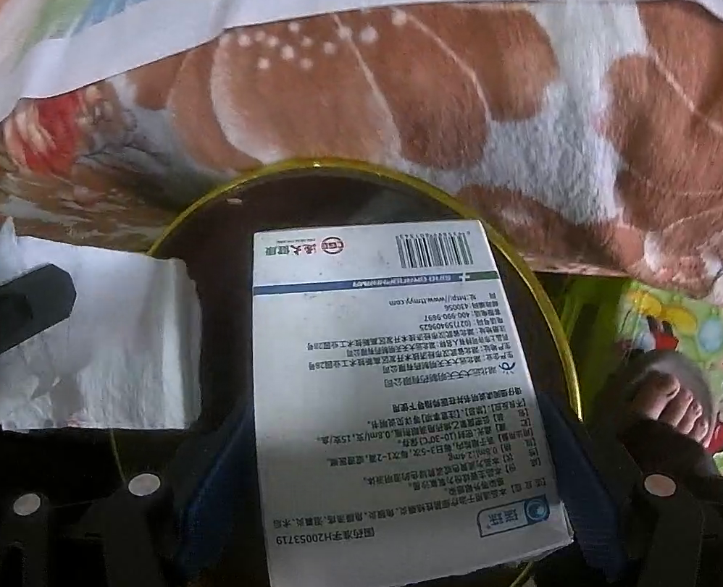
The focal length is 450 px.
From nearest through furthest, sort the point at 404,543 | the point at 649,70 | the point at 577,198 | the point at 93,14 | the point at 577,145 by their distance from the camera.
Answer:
the point at 404,543 < the point at 649,70 < the point at 577,145 < the point at 577,198 < the point at 93,14

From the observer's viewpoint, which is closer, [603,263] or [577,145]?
[577,145]

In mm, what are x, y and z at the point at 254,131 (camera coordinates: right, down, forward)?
(-50, -74, 191)

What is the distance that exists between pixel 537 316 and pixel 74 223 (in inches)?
19.11

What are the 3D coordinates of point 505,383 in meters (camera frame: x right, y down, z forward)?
(0.035, 0.022, 0.103)

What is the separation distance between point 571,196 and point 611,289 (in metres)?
0.283

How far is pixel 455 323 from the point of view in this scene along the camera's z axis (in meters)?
0.109

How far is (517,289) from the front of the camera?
168mm

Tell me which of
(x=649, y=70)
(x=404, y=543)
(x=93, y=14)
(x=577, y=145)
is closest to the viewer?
(x=404, y=543)

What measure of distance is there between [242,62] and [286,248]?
10.4cm

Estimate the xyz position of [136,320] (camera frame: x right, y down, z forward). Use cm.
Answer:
(-8.2, 1.0, 14.7)

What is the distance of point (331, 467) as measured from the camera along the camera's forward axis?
9.5cm

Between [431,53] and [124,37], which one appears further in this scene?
[124,37]

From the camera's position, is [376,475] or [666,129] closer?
[376,475]

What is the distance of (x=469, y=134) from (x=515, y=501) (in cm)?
13.3

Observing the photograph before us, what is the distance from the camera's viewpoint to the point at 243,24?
159 millimetres

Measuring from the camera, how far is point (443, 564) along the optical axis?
83mm

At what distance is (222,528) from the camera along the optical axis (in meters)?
0.083

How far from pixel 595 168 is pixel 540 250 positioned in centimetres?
7.6

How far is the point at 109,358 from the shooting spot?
139 millimetres

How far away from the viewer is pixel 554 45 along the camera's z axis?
0.130 metres

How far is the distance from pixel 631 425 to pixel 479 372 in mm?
288

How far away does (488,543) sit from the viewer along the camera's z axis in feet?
0.281
